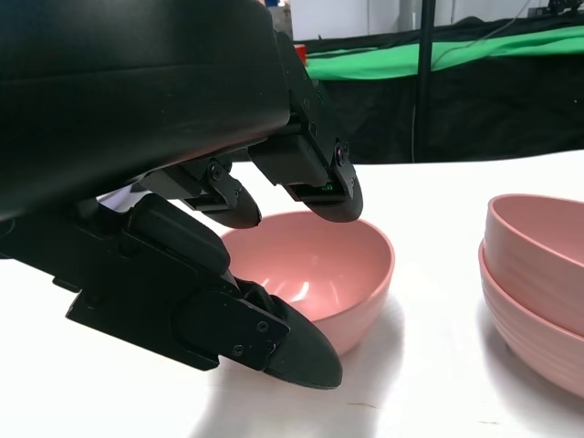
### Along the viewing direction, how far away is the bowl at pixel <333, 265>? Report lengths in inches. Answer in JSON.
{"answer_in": 10}

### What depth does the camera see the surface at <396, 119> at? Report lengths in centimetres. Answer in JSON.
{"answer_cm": 77}

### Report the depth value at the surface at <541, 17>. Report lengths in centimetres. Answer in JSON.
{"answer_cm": 99}

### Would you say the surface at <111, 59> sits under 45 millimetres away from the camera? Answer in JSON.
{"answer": false}

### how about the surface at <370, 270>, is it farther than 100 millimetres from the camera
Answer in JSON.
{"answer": true}

